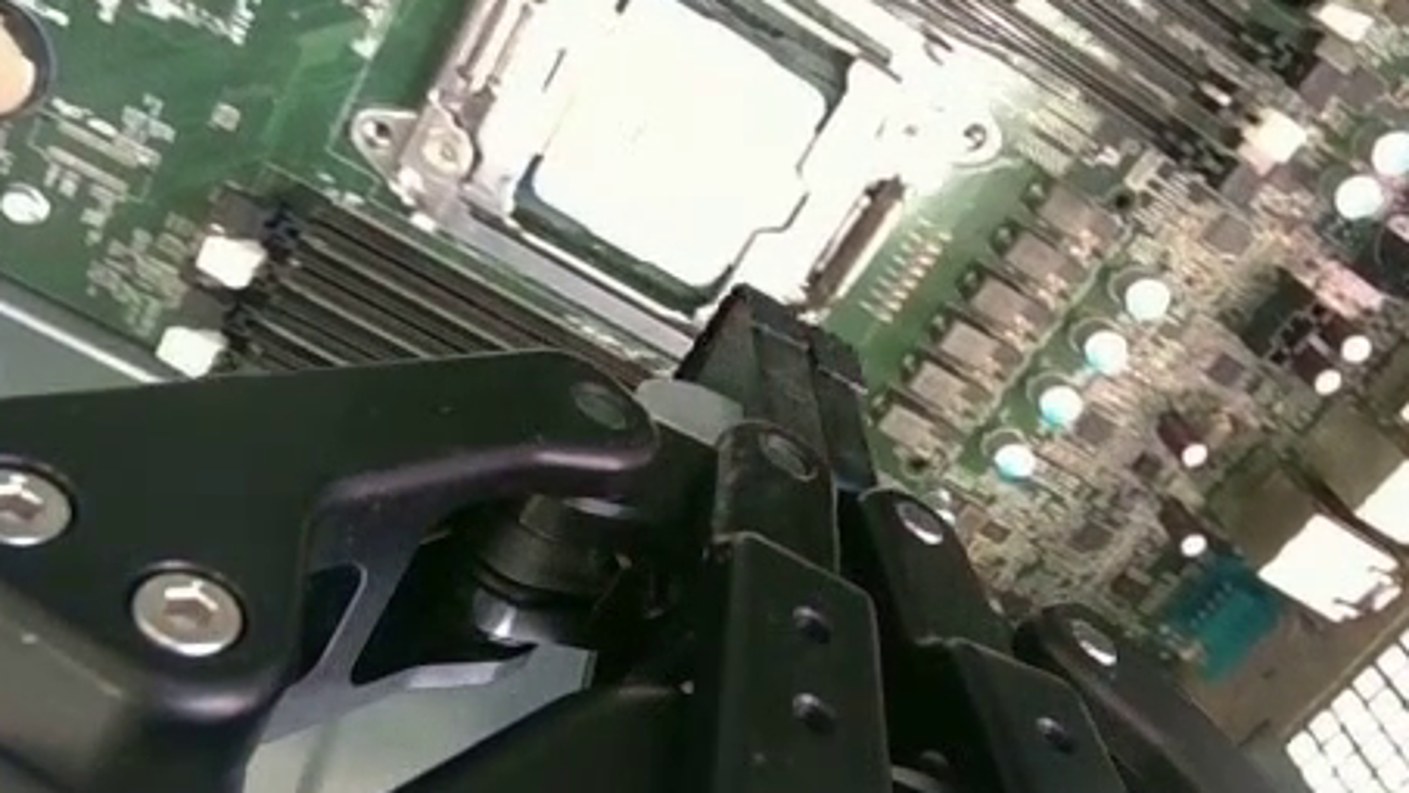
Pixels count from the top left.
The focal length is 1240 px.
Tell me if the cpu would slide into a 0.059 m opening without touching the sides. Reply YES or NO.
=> YES
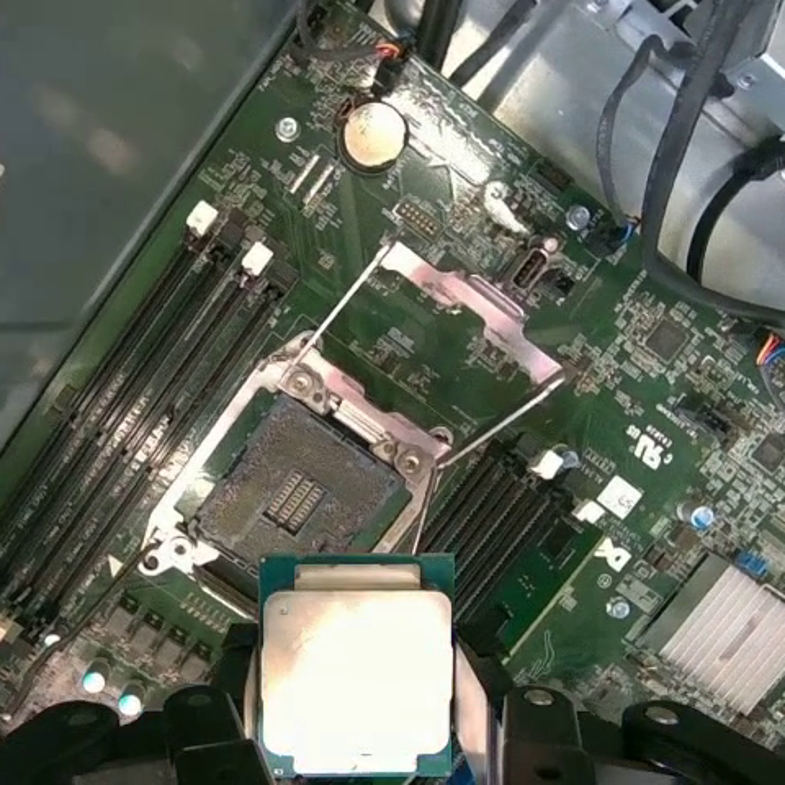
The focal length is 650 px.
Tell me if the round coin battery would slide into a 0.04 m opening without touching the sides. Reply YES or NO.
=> YES
